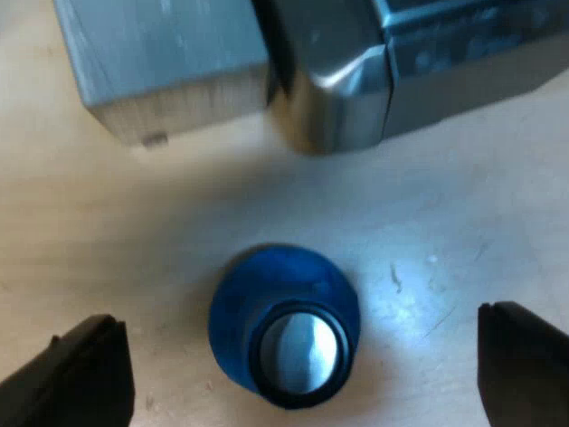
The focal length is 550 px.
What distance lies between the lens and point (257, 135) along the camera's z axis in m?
0.20

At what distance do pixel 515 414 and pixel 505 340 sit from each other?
0.56 inches

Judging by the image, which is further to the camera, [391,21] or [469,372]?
[469,372]

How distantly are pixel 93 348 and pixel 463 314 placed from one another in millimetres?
138

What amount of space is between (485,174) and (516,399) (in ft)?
0.37

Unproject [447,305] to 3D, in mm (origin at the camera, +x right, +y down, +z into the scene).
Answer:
(58, 33, 195)

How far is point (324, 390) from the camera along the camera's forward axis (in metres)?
0.12

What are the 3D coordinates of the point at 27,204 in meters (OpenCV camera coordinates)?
(-0.087, -0.003, 0.190)

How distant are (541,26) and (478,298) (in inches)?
3.66

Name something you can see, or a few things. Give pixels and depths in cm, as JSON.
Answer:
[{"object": "espresso machine", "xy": [357, 78], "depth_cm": 14.9}, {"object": "upright blue tamper", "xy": [285, 327], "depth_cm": 12.2}, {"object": "table", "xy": [105, 232], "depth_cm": 19.0}]

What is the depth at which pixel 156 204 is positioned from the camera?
7.58 inches

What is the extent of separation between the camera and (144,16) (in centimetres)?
14.8

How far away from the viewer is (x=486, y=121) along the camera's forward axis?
0.670 feet

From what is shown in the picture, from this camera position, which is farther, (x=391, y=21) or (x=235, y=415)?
(x=235, y=415)

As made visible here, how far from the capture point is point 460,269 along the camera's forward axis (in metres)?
0.20

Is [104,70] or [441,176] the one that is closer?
[104,70]

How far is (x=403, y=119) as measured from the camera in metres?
0.17

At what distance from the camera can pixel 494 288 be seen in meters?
0.20
